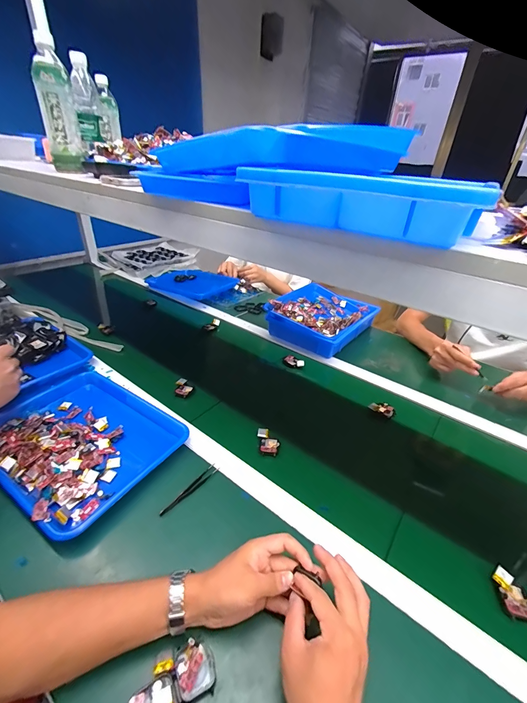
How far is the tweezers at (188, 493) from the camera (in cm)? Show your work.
Edges: (160, 516), (215, 467)
Real size across the line of sight: about 12.2 cm
Size in the image = sqrt((215 - 160)^2 + (516 - 467)^2) = 74 px
Focal length: about 310 px
Distance = focal length * real size / size in the image = 310 * 12.2 / 74 = 51.1 cm
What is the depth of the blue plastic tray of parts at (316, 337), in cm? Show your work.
Edges: (270, 301), (359, 334)
Real size across the line of sight: about 31.5 cm
Size in the image = sqrt((359 - 270)^2 + (334 - 301)^2) = 95 px
Distance = focal length * real size / size in the image = 310 * 31.5 / 95 = 102.8 cm
